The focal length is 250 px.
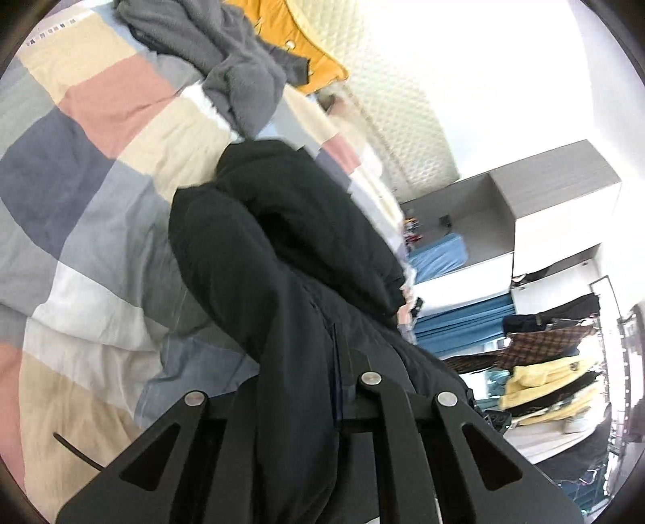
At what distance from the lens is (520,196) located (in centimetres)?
110.9

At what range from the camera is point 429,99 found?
101.2 cm

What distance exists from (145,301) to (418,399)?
0.27 meters

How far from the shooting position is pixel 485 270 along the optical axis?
60.72 inches

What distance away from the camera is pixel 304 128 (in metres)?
0.73

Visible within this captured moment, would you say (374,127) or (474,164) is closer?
(374,127)

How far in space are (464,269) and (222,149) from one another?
1.69 meters

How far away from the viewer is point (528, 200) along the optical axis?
1063 millimetres

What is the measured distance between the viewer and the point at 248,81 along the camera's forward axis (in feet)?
1.38

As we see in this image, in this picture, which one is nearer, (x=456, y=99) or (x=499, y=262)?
(x=456, y=99)

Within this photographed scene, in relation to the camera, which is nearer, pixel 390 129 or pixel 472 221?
pixel 390 129

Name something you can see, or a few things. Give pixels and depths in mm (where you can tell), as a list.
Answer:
- yellow garment (297, 43)
- patchwork quilt (100, 169)
- grey fleece (225, 61)
- quilted headboard (395, 100): 1043 mm

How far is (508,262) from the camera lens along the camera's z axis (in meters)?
1.44

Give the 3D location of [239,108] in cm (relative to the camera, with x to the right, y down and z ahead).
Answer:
(-17.4, -34.0, 43.7)

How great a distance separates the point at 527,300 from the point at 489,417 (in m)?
1.84

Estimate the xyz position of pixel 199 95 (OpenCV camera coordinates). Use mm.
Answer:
(-255, -362, 388)

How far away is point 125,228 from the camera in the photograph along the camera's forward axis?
22.7 cm

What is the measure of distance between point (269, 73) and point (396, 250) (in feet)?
2.98
